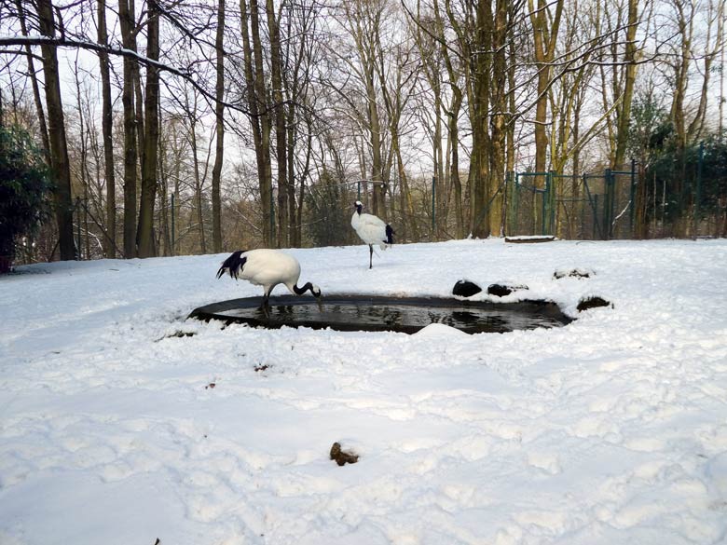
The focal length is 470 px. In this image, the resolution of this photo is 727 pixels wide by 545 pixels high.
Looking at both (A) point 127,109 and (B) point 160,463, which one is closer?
(B) point 160,463

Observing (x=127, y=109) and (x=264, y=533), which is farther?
(x=127, y=109)

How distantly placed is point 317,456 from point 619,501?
1414mm

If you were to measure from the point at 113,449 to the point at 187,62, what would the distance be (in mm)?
4171

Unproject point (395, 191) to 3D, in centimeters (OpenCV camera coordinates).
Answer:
(193, -487, 2825)

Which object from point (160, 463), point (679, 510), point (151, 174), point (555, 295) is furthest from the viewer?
point (151, 174)

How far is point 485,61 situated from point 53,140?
12.2 meters

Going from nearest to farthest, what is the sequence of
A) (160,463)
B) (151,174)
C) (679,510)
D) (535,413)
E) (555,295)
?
(679,510), (160,463), (535,413), (555,295), (151,174)

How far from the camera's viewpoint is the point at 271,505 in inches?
80.8

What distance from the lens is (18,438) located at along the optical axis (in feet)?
8.89

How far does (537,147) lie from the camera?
16422 millimetres

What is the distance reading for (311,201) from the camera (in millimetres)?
22453

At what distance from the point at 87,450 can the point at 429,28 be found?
68.7 ft

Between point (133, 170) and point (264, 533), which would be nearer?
point (264, 533)

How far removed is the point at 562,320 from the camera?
223 inches

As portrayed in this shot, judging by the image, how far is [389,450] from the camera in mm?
2520

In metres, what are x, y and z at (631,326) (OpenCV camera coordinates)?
(2.67, 0.54, 4.70)

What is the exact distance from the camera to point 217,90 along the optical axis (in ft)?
18.4

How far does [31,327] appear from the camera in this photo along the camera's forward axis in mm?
5977

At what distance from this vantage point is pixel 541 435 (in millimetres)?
2586

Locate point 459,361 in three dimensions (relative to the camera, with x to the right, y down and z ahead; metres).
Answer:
(0.81, 0.76, 3.98)

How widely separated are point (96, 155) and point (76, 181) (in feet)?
20.3

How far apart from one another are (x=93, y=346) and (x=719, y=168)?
634 inches
